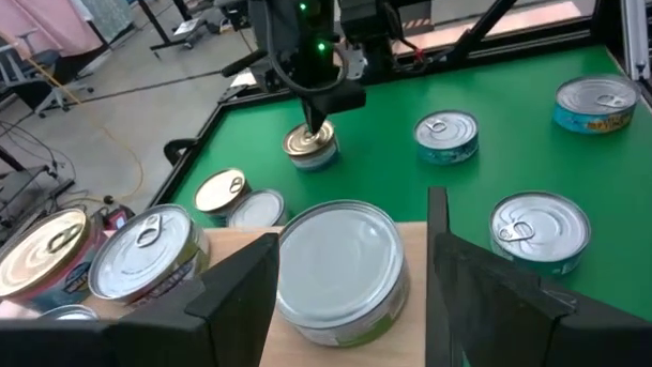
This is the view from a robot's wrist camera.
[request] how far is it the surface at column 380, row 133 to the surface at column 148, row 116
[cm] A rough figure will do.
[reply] 321 centimeters or so.
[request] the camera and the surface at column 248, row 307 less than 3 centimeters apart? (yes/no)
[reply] no
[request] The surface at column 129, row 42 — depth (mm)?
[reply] I'd say 5285 millimeters.
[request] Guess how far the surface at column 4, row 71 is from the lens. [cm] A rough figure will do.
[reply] Somewhere near 353 centimeters.
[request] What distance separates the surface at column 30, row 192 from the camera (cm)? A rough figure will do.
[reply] Around 285 centimeters.
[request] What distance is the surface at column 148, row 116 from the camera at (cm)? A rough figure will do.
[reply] Estimated at 320 centimeters.
